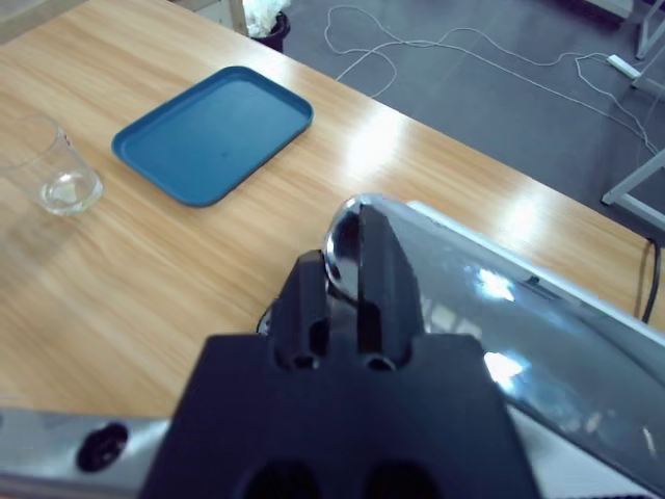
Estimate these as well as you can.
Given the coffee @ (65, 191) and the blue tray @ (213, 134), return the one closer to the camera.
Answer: That's the coffee.
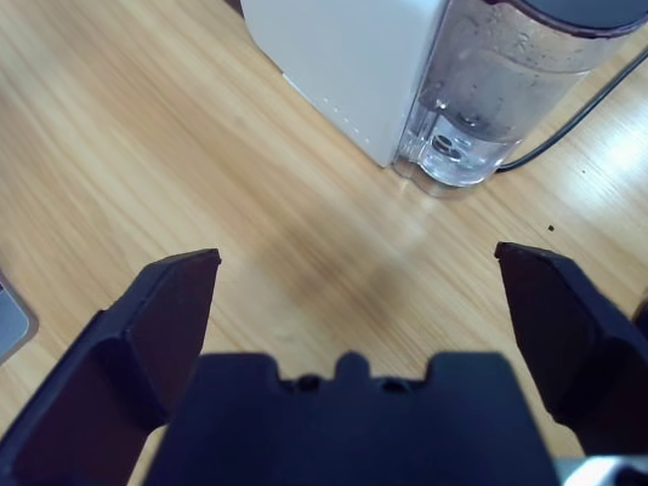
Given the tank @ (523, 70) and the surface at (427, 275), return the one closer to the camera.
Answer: That's the tank @ (523, 70).
